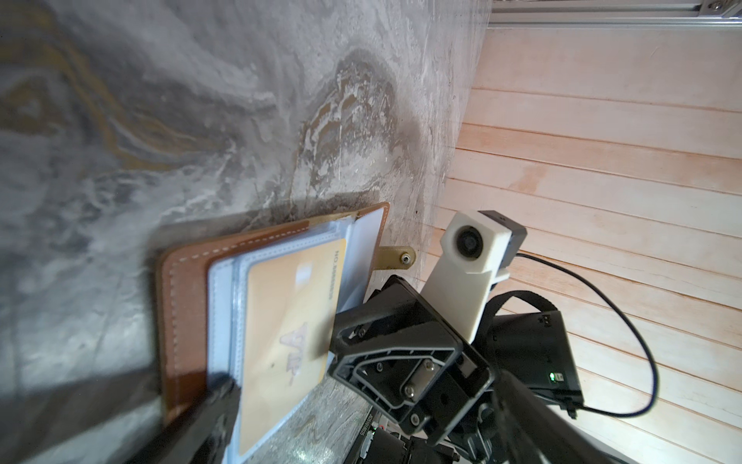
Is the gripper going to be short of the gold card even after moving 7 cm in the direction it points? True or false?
false

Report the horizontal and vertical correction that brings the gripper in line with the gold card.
left: 2.8 cm, then up: 2.3 cm

